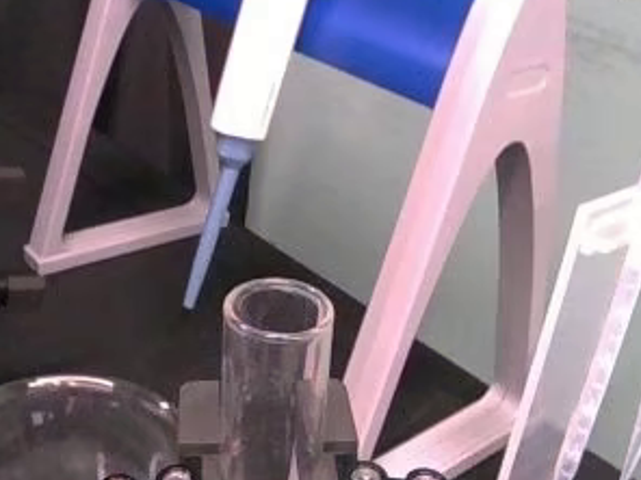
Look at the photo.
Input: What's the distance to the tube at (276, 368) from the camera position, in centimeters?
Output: 13.8
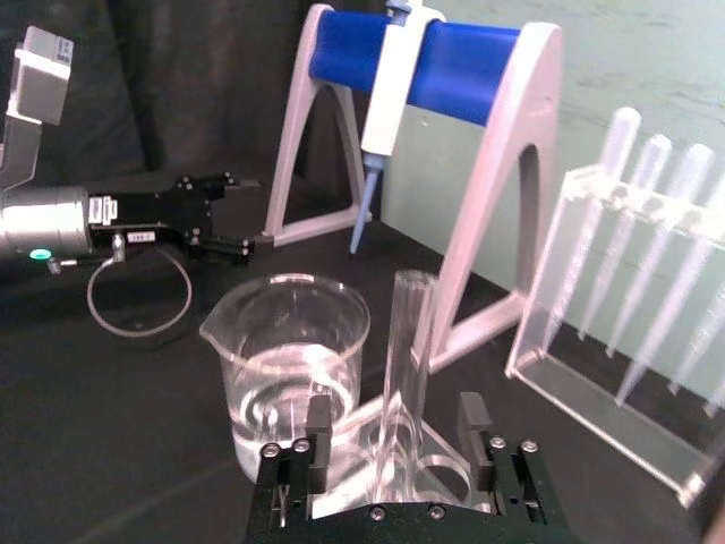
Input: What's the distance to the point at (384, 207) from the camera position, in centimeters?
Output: 109.1
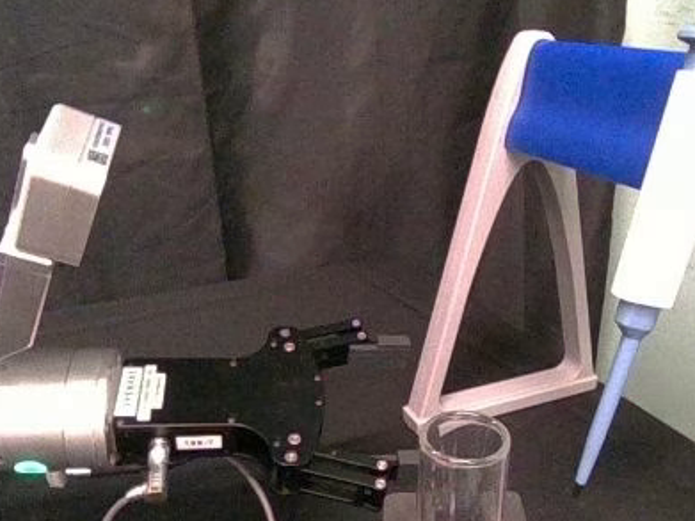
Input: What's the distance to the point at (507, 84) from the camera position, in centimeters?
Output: 44.1
